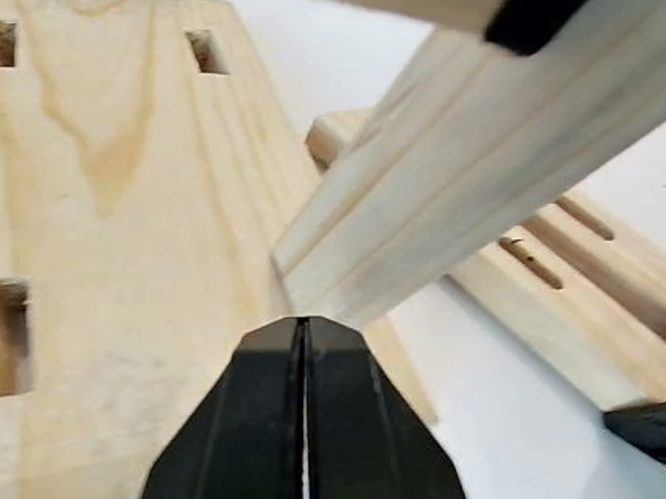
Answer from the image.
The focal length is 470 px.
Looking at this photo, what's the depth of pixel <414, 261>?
113 mm
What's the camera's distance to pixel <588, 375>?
186 mm
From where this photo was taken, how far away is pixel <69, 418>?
102 mm
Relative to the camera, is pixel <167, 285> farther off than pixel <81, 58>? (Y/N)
N
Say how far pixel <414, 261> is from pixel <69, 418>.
89 mm
